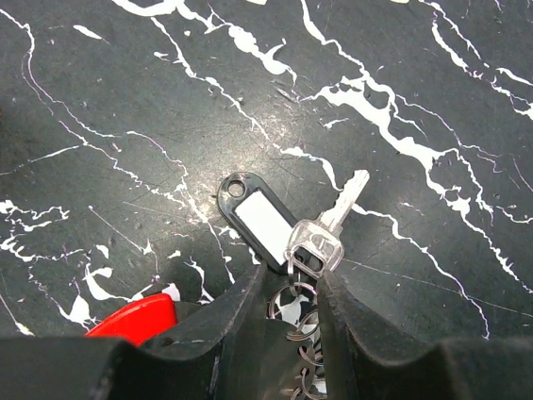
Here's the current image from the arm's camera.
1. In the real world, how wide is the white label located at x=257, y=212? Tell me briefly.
Around 0.014 m across.
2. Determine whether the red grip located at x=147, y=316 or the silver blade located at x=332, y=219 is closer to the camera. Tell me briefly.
the red grip
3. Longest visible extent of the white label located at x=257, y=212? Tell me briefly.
About 0.026 m, I think.
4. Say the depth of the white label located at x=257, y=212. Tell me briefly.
The camera is 0.152 m from the white label located at x=257, y=212.
